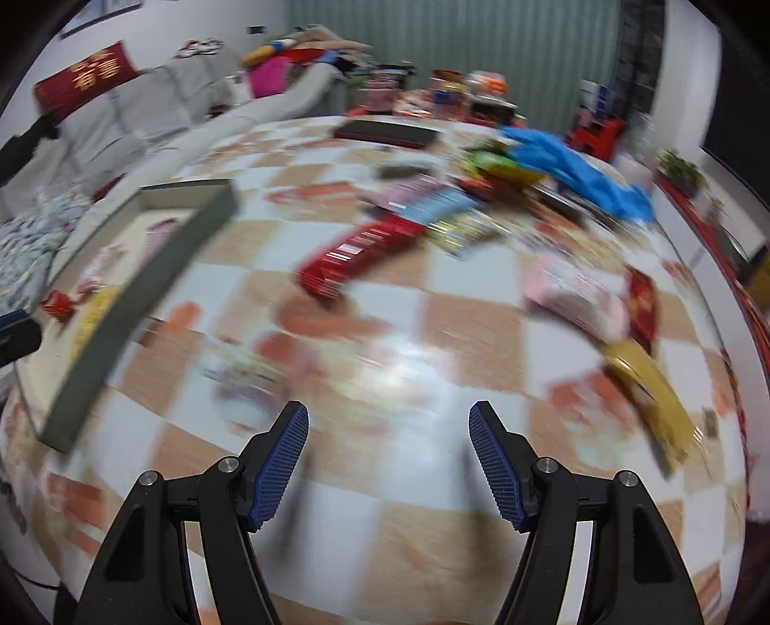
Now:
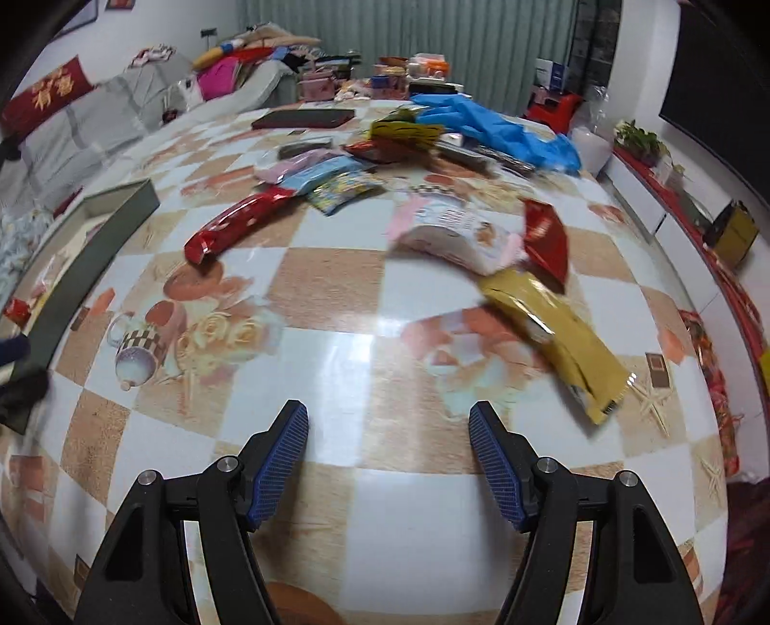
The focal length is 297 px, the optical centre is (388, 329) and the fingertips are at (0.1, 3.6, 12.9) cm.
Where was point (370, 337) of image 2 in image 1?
[520, 395]
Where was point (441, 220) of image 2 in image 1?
[574, 286]
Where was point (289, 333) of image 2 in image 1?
[448, 389]
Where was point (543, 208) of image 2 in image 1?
[646, 279]
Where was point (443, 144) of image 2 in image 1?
[542, 189]
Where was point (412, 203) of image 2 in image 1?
[537, 258]
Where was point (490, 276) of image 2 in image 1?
[612, 345]
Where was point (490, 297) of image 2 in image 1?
[611, 364]
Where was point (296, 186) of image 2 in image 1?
[418, 219]
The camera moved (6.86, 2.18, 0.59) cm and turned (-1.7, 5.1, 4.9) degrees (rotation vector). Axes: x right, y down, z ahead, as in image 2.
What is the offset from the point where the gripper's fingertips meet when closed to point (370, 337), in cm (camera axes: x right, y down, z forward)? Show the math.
In image 1: (520, 395)
Lens distortion: too large to triangulate
Estimated depth: about 14.3 cm
Right of the camera = (x - centre x) * depth / focal length = (370 - 388) * 14.3 / 297 = -0.9 cm
Down from the camera = (y - centre y) * depth / focal length = (337 - 329) * 14.3 / 297 = 0.4 cm
Offset = (right, down, depth) - fingertips = (-0.9, 0.4, 14.3) - (0.1, 3.6, 12.9) = (-1.0, -3.2, 1.4) cm
Between the fingers? no
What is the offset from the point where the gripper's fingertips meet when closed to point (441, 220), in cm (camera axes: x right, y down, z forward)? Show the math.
In image 1: (574, 286)
Lens distortion: too large to triangulate
Estimated depth: about 16.9 cm
Right of the camera: about 3.2 cm
Down from the camera: about -6.6 cm
Offset = (right, down, depth) - fingertips = (3.2, -6.6, 16.9) - (0.1, 3.6, 12.9) = (3.1, -10.2, 4.0) cm
Between the fingers? no
